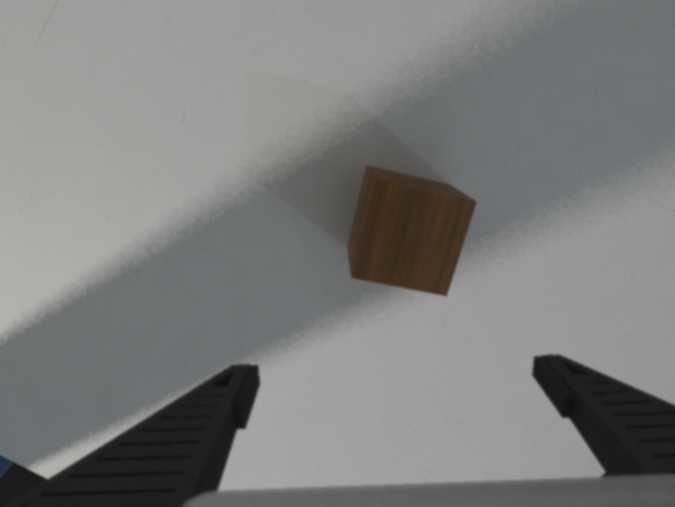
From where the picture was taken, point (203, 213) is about 0.20 m away.
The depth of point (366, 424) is 0.24 m.
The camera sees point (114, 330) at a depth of 0.22 m.
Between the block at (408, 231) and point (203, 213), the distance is 0.10 m.
